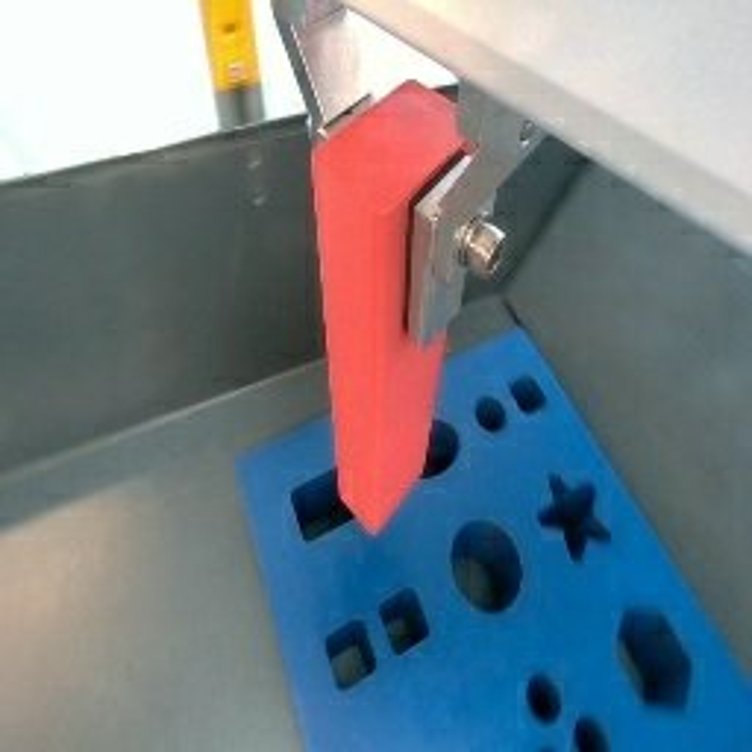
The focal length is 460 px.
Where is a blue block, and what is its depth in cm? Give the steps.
Location: (521, 600)
Opposite edges: (294, 694), (646, 532)
Span in the image = √((646 - 294)² + (694 - 532)²) = 387 px
Real span ≈ 22.6 cm
Distance = focal length · real span / span in the image = 460 · 22.6 / 387 = 26.9 cm
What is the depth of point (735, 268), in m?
0.317
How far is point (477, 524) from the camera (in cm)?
28.8
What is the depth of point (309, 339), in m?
0.386
